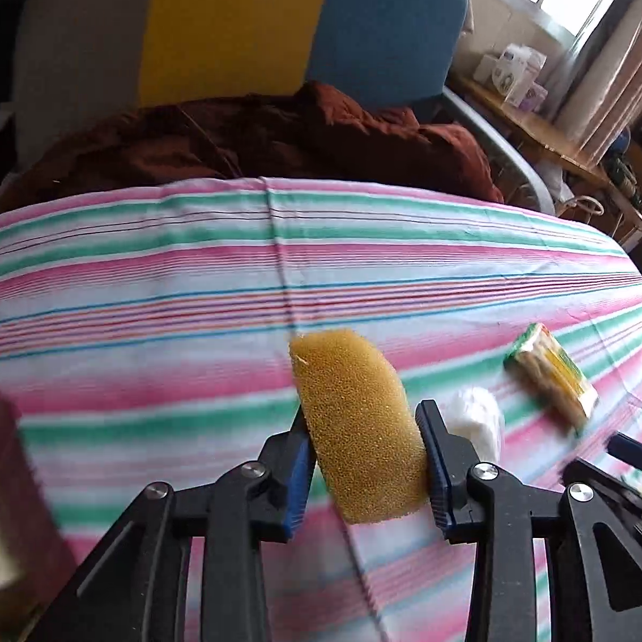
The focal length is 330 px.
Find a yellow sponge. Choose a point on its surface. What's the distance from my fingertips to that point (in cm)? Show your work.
Where the fingertips would meet: pixel (365, 408), depth ≈ 13.1 cm
Yellow sponge: pixel (363, 431), depth ≈ 9.3 cm
Ahead = object depth - fingertip depth = 9.3 - 13.1 = -3.8 cm
Right of the fingertips ≈ 0.0 cm
Down from the fingertips ≈ -0.3 cm
Total distance = sqrt(ahead^2 + right^2 + down^2) = sqrt((-3.8)^2 + 0.0^2 + (-0.3)^2) = 3.8 cm
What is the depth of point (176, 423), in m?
0.149
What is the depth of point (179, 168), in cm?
36.4
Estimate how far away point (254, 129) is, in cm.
47.5
